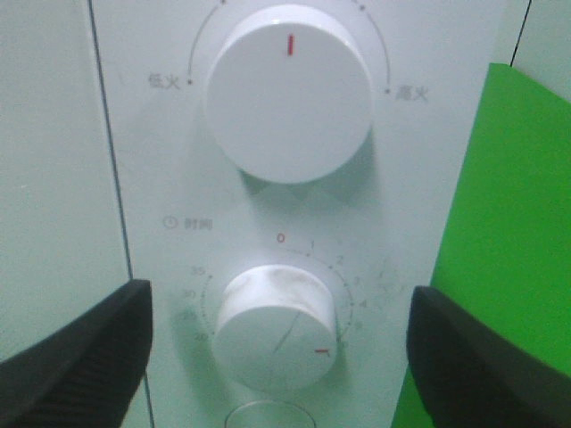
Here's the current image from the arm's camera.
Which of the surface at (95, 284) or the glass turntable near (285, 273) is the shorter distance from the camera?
Not in view
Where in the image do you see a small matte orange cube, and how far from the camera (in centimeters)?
Small matte orange cube not found
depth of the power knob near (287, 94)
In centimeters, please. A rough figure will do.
9
